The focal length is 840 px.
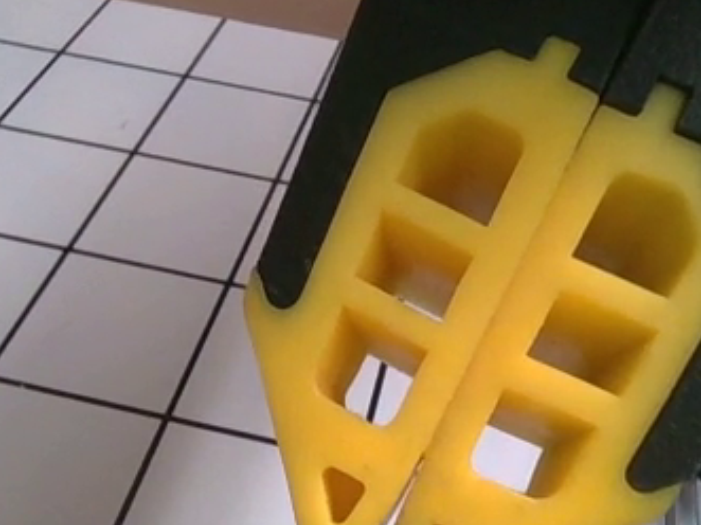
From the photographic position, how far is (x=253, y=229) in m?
0.529

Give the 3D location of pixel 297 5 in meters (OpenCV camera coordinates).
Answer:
(-0.046, -0.225, 0.759)

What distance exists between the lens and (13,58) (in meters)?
0.650

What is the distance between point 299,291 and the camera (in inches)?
3.70

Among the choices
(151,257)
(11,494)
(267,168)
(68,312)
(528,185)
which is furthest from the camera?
(267,168)

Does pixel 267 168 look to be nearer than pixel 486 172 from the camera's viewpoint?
No

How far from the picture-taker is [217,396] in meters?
0.434

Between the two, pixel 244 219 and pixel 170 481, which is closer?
pixel 170 481

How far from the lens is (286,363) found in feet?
0.309

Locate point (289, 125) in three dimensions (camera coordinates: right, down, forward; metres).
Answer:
(-0.043, -0.097, 0.613)

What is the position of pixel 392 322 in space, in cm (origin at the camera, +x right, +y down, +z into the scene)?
(0.5, 0.7, 9.2)

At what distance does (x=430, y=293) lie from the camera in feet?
0.345

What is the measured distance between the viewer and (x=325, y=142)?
93 mm

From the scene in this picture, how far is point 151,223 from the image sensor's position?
0.527 meters

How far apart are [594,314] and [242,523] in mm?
324

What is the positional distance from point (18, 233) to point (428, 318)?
471 millimetres

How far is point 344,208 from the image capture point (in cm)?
9.3

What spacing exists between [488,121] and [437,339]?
0.024 meters

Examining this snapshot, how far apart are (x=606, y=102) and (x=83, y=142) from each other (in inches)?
21.23

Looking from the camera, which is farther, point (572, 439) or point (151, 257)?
point (151, 257)

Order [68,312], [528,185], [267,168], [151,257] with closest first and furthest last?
[528,185]
[68,312]
[151,257]
[267,168]

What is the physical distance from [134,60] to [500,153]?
0.610 metres

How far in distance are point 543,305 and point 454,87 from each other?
2.5cm
